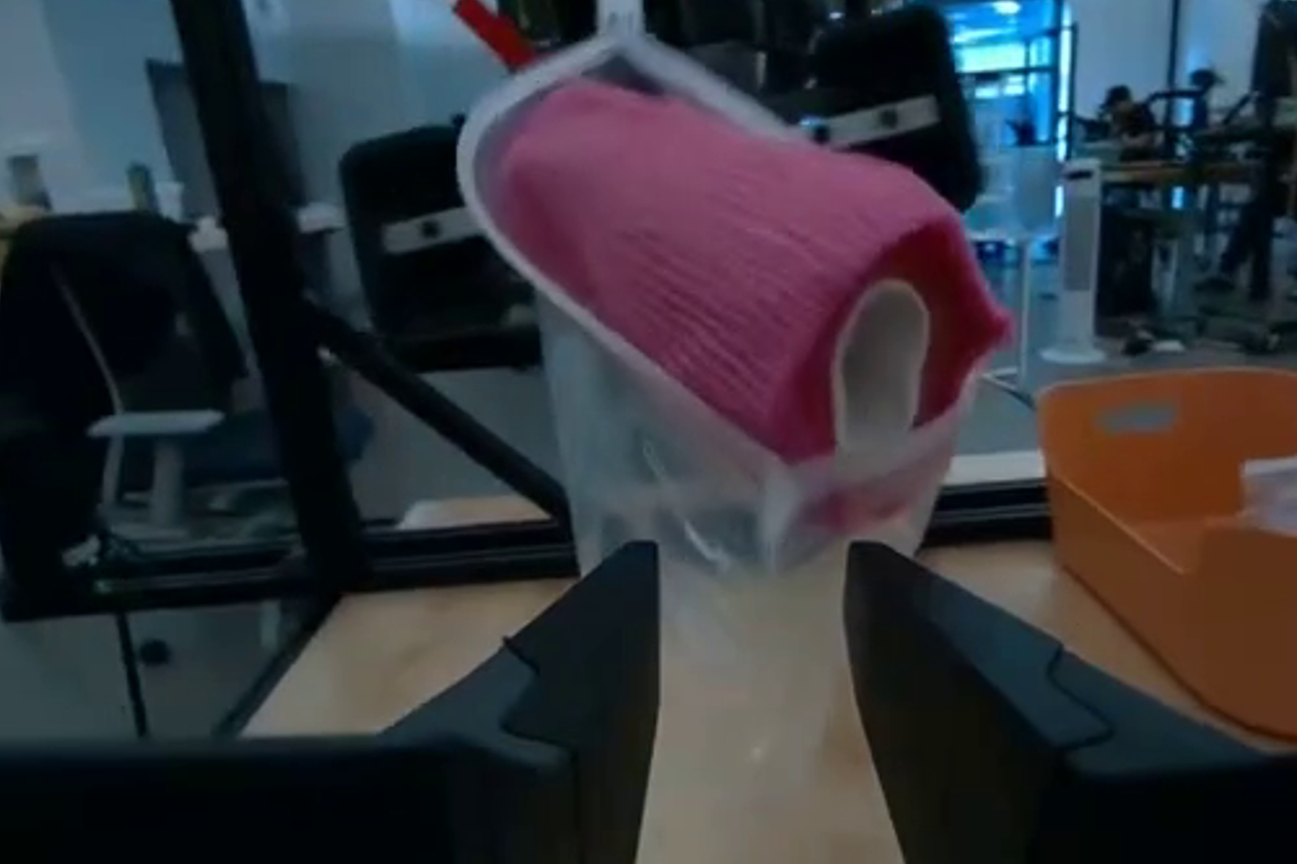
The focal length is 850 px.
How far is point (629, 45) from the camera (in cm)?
16.8
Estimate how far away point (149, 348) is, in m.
1.949
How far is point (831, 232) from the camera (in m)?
0.109
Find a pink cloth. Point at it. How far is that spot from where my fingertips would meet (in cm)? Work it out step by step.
Where the fingertips would meet: pixel (753, 572), depth: about 10.9 cm
Pink cloth: pixel (719, 232), depth: about 11.6 cm
Ahead = object depth - fingertip depth = 11.6 - 10.9 = 0.7 cm
Right of the fingertips: about -0.4 cm
Down from the fingertips: about -4.6 cm
Distance = sqrt(ahead^2 + right^2 + down^2) = sqrt(0.7^2 + (-0.4)^2 + (-4.6)^2) = 4.7 cm
